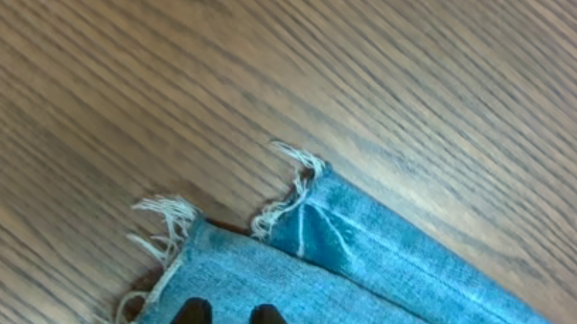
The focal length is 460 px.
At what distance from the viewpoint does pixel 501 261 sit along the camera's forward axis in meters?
0.21

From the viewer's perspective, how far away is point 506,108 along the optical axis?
0.21 metres

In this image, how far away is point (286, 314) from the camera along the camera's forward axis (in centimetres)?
20.0

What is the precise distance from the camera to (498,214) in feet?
0.69

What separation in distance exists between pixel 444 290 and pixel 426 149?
0.06 m

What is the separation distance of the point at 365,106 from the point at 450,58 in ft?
0.13

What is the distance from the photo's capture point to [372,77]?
0.20 meters

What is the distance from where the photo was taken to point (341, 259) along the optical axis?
202 millimetres

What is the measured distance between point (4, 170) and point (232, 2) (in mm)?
117

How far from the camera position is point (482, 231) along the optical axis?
0.21m

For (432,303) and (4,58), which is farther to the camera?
(432,303)

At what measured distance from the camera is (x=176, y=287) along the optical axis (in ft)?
0.63

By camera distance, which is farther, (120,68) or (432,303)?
(432,303)

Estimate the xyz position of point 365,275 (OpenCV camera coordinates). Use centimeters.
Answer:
(3.3, 4.9, 20.4)

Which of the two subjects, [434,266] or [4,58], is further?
[434,266]

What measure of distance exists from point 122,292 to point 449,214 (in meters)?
0.14

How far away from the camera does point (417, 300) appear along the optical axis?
0.681 feet

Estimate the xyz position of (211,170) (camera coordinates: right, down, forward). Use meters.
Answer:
(-0.033, 0.004, 0.190)

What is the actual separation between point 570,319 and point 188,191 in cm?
17.8

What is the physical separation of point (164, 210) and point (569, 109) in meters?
0.18

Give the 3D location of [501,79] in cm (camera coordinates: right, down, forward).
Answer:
(8.9, -3.5, 20.5)
